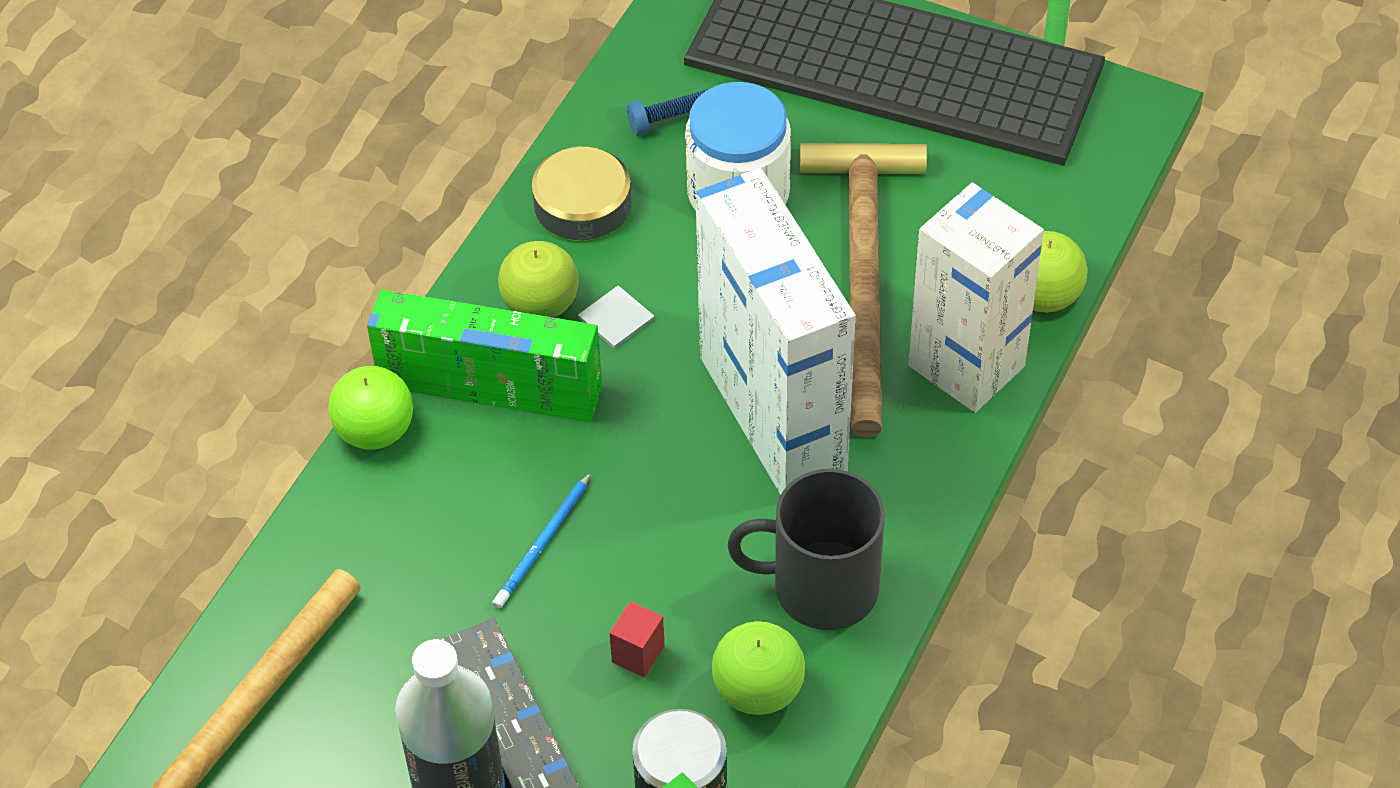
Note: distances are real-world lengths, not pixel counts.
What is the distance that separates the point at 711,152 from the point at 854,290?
16.7cm

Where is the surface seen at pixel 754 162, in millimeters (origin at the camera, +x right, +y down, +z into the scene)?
(46, -195, 2213)

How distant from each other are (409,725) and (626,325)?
50.9 centimetres

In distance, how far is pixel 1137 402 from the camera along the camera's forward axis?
3.172 metres

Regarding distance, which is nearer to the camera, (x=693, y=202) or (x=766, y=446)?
(x=766, y=446)

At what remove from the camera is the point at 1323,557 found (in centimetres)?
303.7

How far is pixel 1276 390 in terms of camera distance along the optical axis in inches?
125.17

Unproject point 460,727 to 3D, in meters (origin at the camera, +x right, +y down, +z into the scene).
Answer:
(-0.165, 0.229, 1.809)

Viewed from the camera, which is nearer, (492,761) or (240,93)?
(492,761)

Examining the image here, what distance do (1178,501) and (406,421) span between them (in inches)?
49.44

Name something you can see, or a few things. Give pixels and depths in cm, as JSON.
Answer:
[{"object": "bottle", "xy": [447, 723], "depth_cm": 180.4}, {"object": "hammer", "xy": [864, 255], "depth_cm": 222.7}]

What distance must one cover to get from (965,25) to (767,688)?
73.7 centimetres

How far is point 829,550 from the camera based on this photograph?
2077 mm

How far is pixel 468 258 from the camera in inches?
89.16

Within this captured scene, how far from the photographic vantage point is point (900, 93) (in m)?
2.352

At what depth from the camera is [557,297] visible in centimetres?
218.4

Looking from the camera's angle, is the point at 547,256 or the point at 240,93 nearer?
the point at 547,256

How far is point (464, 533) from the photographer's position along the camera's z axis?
2097mm
